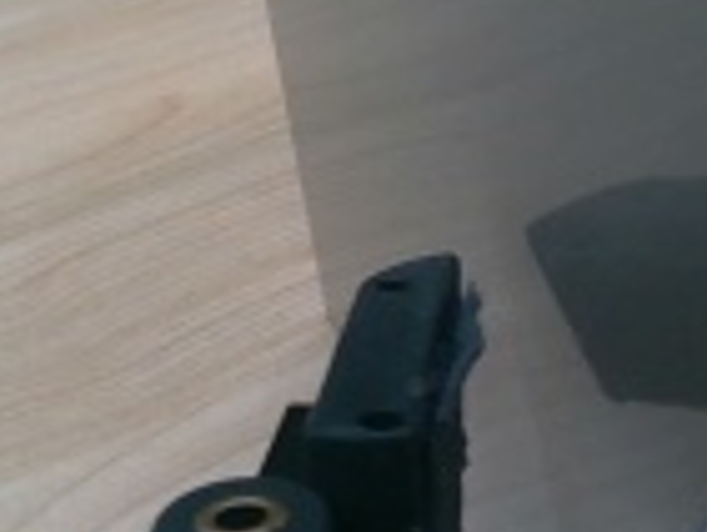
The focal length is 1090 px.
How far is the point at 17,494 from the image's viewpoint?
0.187 m

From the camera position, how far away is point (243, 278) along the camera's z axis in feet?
0.718

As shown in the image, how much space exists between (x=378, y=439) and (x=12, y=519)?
0.124 m

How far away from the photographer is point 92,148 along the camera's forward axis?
255 mm

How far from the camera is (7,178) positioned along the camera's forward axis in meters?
0.250

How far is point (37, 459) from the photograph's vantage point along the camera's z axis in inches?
7.57

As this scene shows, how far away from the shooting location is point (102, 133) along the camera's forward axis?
25.9 centimetres

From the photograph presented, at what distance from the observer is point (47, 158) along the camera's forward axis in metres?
0.255

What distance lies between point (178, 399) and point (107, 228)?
0.052 meters

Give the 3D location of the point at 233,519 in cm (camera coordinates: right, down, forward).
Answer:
(-0.8, 1.7, 7.3)

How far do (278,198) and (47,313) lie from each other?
0.170ft

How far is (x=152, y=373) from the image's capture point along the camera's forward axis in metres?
0.203

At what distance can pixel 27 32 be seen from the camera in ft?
0.969

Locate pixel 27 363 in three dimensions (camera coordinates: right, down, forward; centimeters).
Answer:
(-5.9, 1.8, 20.9)

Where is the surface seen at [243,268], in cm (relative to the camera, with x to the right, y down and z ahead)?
(-2.1, 0.1, 22.1)

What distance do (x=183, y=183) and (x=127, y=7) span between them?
0.079 metres
